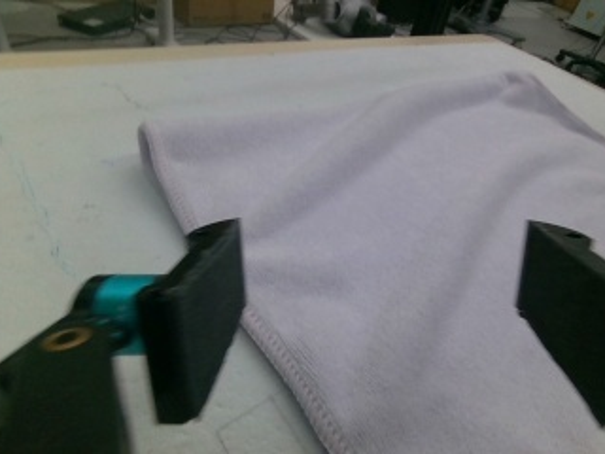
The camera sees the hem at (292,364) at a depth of 15cm.
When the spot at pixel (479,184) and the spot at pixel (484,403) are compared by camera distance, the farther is the spot at pixel (479,184).
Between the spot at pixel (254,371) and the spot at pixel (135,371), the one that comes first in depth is the spot at pixel (135,371).
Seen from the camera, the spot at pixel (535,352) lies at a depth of 16cm.
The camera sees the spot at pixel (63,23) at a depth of 191cm.
